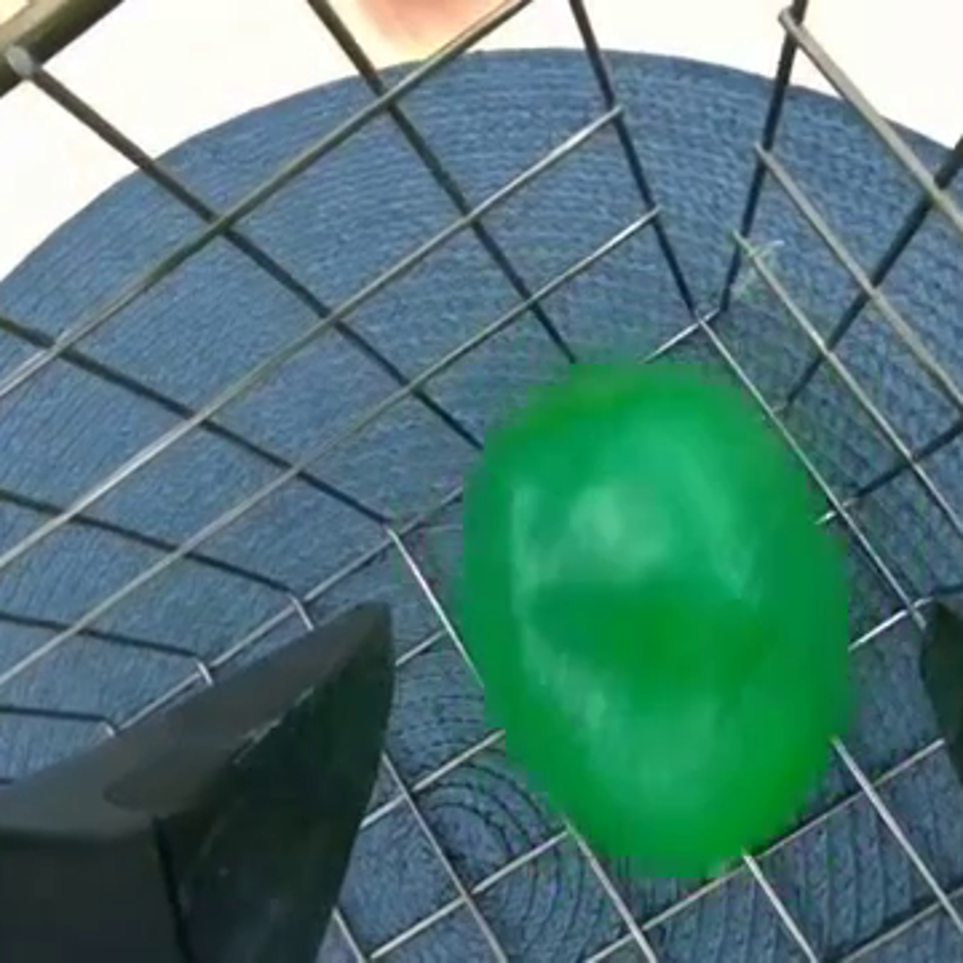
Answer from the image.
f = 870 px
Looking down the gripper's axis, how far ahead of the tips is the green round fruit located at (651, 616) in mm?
Still 8 millimetres.
